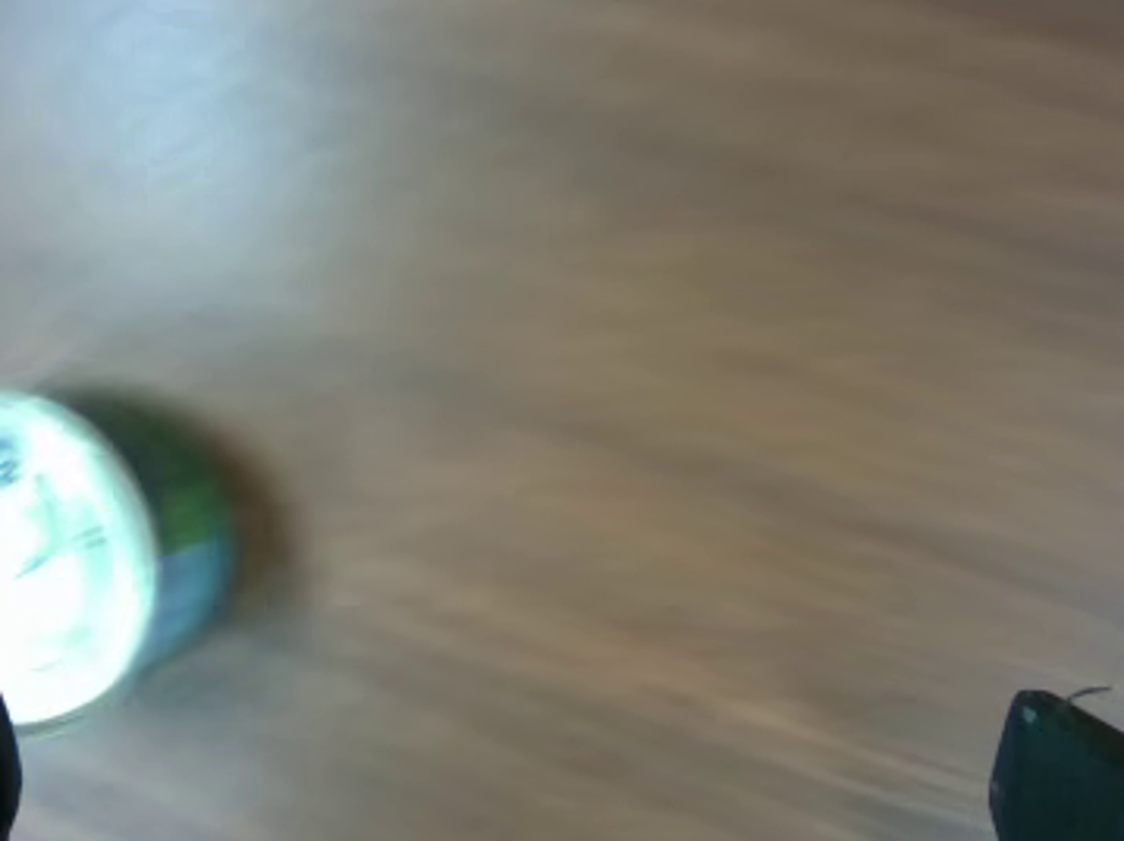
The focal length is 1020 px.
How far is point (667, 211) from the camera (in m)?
0.206
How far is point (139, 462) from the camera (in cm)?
21.7
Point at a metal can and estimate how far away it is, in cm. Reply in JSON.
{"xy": [36, 519], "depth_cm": 21.0}
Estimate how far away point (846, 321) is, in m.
0.200
